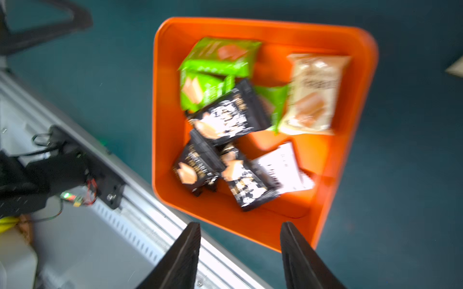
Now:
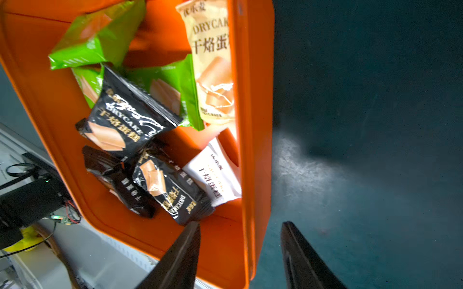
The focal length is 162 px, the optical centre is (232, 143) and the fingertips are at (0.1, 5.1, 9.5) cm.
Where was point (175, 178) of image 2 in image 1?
[249, 168]
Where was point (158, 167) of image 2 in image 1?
[238, 158]
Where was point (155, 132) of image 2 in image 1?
[251, 130]
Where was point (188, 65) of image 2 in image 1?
[285, 91]
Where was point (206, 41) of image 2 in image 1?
[311, 81]
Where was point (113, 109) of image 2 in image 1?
[232, 108]
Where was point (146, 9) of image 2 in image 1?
[261, 49]
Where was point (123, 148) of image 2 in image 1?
[220, 137]
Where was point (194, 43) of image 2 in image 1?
[302, 80]
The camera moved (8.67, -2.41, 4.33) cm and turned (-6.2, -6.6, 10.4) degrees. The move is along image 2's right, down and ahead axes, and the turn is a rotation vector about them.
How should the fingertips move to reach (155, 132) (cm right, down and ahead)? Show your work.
In image 1: (251, 130)
Lens distortion: small
Corrected for the turn = (251, 130) rotated by (6.2, 6.6, -10.4) degrees = (266, 107)
Parallax in x = 266 - 155 = 111 px
Pixels from centre = 266 - 232 = 34 px
Depth = (focal length · move right - pixels from centre · move ahead) / parallax = (162 · 8.67 - 34 · 4.33) / 111 = (1404.54 - 147.22) / 111 = 1257.32 / 111 = 11.3 cm
Right of the camera = (x - centre x) · depth / focal length = (155 - 232) · 11.3 / 162 = -5.4 cm
Down from the camera = (y - centre y) · depth / focal length = (132 - 143) · 11.3 / 162 = -0.8 cm
Offset = (right, down, depth) - fingertips = (-5.4, -0.8, 11.3) - (0.1, 5.1, 9.5) = (-5.5, -5.9, 1.8) cm
Between the fingers? no
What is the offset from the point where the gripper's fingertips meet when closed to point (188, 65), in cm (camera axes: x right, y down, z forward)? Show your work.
In image 1: (285, 91)
Lens distortion: small
Corrected for the turn = (285, 91) rotated by (6.2, 6.6, -10.4) degrees = (296, 57)
Parallax in x = 296 - 188 = 108 px
Pixels from centre = 296 - 232 = 64 px
Depth = (focal length · move right - pixels from centre · move ahead) / parallax = (162 · 8.67 - 64 · 4.33) / 108 = (1404.54 - 277.12) / 108 = 1127.42 / 108 = 10.4 cm
Right of the camera ≈ -2.8 cm
Down from the camera ≈ -4.6 cm
Offset = (right, down, depth) - fingertips = (-2.8, -4.6, 10.4) - (0.1, 5.1, 9.5) = (-2.9, -9.7, 0.9) cm
Between the fingers? no
